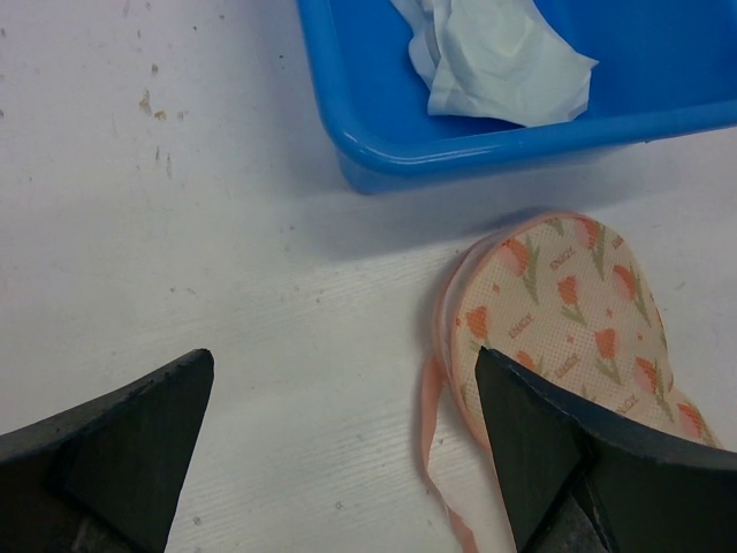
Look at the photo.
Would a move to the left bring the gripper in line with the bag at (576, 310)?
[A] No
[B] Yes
[A]
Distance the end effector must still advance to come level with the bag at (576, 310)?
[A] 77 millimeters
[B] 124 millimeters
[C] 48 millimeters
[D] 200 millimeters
[B]
